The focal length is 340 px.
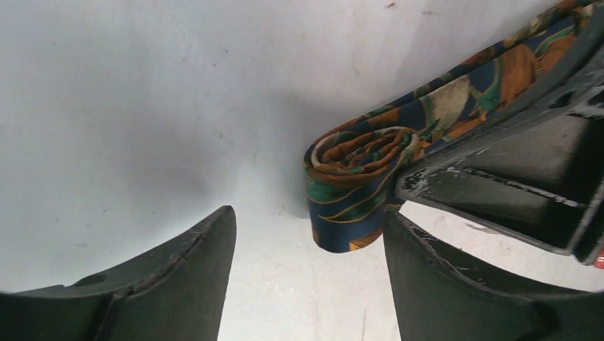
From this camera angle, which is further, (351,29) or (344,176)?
(351,29)

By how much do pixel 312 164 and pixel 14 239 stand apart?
116mm

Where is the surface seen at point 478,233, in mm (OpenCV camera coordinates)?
(141, 51, 269)

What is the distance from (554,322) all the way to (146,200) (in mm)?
141

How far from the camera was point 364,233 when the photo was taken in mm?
157

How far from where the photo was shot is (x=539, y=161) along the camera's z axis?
147mm

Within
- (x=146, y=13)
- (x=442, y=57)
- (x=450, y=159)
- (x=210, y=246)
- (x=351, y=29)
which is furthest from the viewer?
(x=442, y=57)

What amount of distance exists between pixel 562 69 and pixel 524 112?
0.026 m

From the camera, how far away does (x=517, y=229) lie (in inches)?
6.12

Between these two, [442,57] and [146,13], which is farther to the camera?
[442,57]

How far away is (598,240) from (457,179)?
58 mm

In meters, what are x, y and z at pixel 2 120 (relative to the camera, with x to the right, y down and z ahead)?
(-0.101, -0.017, 0.119)

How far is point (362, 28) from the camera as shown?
18.4 centimetres

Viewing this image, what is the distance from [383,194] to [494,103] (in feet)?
0.433

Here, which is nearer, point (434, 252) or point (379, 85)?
point (434, 252)

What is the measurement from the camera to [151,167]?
0.144 m

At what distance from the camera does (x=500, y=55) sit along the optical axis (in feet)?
0.740

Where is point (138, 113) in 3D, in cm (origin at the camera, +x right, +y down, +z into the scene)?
(-6.5, -2.3, 13.8)

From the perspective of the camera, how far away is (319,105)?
179mm

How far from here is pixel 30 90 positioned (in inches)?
4.77

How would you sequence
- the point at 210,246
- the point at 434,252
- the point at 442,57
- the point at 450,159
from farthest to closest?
1. the point at 442,57
2. the point at 450,159
3. the point at 210,246
4. the point at 434,252

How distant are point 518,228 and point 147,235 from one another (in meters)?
0.167

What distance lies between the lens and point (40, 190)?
0.126 metres
